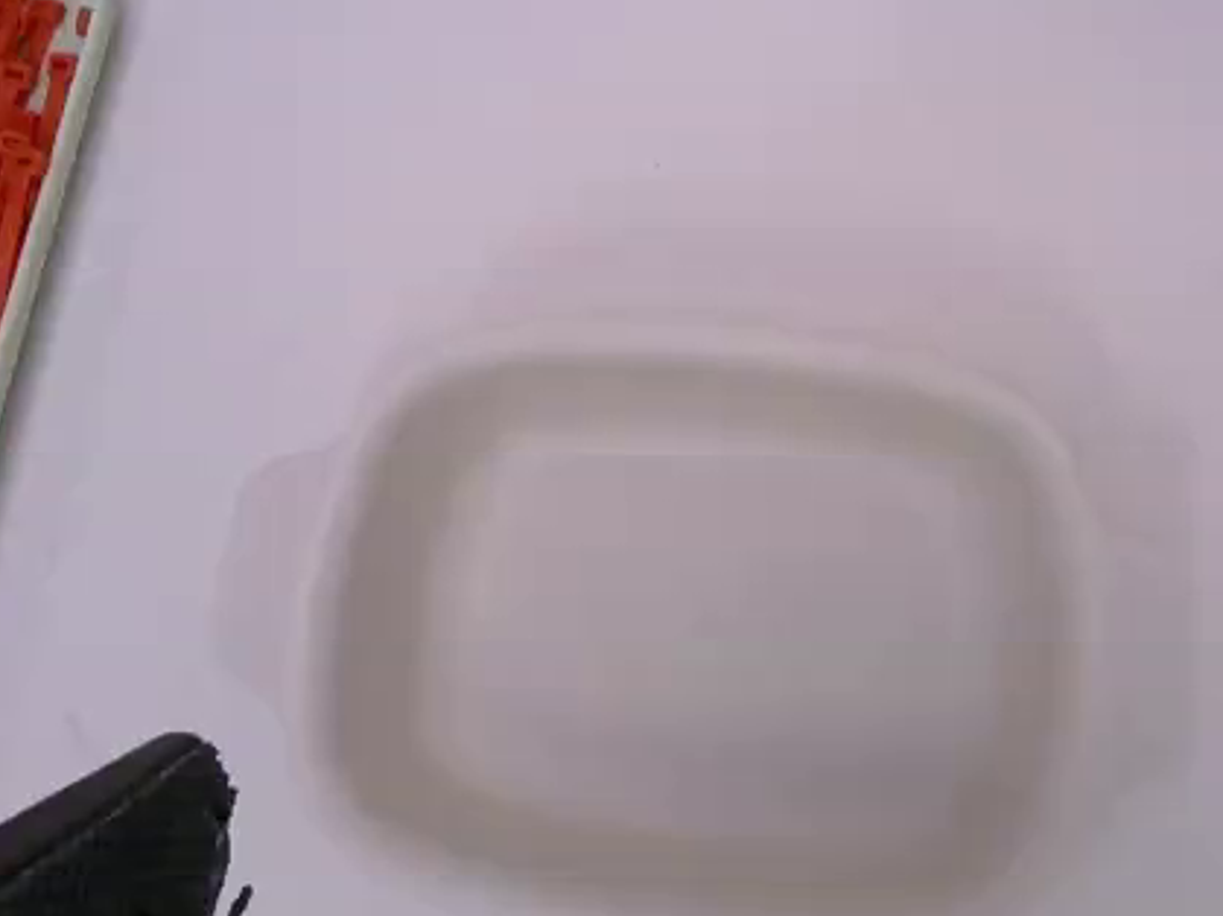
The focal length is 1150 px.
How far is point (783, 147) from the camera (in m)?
0.357
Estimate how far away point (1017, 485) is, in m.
0.296
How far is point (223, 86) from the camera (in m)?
0.370
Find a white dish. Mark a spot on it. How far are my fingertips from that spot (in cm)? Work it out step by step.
Where the fingertips would meet: pixel (776, 794), depth ~ 9.5 cm
White dish: pixel (696, 611), depth ~ 31.4 cm
Ahead = object depth - fingertip depth = 31.4 - 9.5 = 21.9 cm
Right of the fingertips ~ -2.1 cm
Down from the fingertips ~ 3.0 cm
Distance = sqrt(ahead**2 + right**2 + down**2) = sqrt(21.9**2 + (-2.1)**2 + 3.0**2) = 22.2 cm
